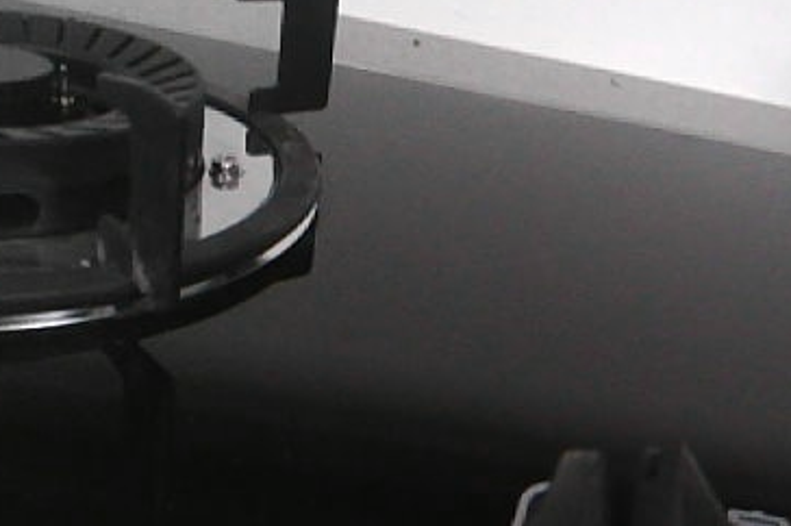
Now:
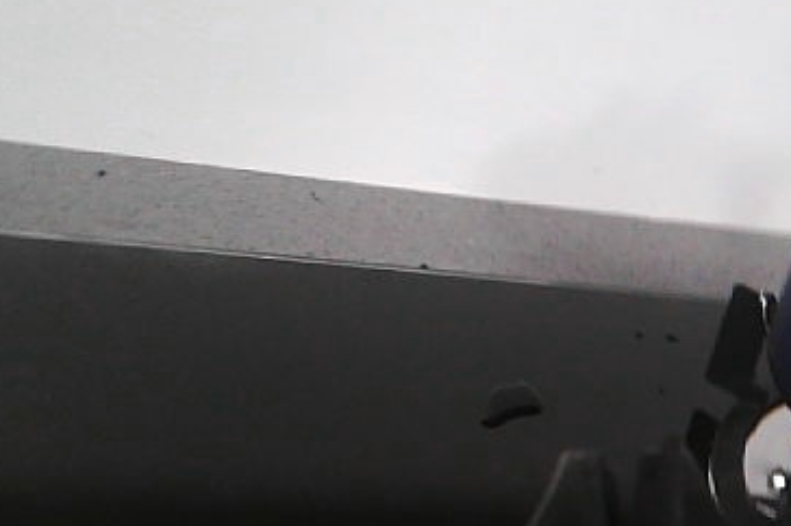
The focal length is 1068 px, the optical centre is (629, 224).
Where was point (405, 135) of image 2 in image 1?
[708, 29]
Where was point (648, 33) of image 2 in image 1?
out of view
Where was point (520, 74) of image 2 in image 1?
out of view
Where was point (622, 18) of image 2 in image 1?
out of view
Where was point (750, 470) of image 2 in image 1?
out of view
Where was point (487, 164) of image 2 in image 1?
[789, 67]
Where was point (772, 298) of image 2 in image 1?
out of view
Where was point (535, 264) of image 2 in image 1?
out of view
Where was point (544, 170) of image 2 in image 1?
out of view
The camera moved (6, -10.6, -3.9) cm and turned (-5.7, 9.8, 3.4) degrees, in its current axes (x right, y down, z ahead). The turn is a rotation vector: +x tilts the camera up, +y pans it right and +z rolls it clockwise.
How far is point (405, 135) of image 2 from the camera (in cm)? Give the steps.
In image 1: (708, 29)
Lens distortion: small
Without the rotation = (708, 29) rotated by (5.7, -9.8, -3.4) degrees = (509, -83)
Disparity in y = -83 − 135 = -218 px
Pixels from centre = -83 − 224 = -307 px
Depth = (focal length × move down − pixels from centre × move ahead) / disparity = (1068 × (-10.6) − (-307) × (-3.9)) / (-218) = (-11320.8 − 1197.3) / (-218) = -12518.1 / (-218) = 57.4 cm
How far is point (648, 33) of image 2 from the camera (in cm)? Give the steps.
In image 1: out of view, so can't triangulate
Depth ≈ 57.5 cm
